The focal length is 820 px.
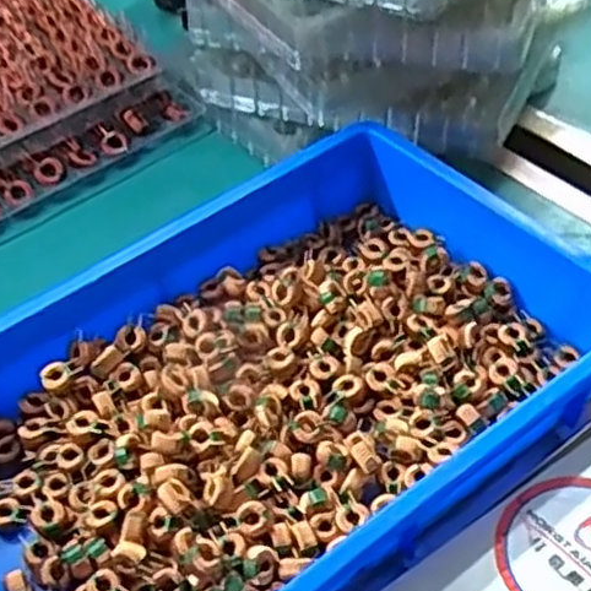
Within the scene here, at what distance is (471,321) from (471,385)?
0.055 meters

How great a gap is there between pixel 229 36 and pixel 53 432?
15.39 inches

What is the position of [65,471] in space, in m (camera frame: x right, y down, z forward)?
(-0.150, 0.115, 0.529)

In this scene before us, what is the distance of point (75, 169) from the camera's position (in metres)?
0.765

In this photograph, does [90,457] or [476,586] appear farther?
[90,457]

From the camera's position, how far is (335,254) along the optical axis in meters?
0.651

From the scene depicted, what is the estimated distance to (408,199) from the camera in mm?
667

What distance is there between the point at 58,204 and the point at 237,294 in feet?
0.766

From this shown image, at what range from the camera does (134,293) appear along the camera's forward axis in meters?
0.595

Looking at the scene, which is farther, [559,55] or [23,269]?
[559,55]

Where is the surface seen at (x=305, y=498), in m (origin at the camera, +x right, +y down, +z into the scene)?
(0.007, 0.127, 0.503)

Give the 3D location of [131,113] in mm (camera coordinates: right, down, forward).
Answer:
(-152, -167, 800)

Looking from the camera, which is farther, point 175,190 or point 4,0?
point 4,0

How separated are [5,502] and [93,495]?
0.206 feet

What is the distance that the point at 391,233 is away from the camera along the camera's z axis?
66.8cm

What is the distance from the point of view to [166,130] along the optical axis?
2.634ft

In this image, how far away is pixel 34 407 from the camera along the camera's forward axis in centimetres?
55.7

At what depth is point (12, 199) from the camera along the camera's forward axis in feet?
2.472

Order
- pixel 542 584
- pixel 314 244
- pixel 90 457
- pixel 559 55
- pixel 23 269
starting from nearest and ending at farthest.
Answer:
pixel 542 584
pixel 90 457
pixel 314 244
pixel 23 269
pixel 559 55

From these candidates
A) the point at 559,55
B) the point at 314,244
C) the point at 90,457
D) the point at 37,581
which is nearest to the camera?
the point at 37,581

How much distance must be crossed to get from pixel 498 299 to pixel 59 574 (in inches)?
13.95

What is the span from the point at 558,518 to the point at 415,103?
397 mm

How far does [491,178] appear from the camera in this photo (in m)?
0.756
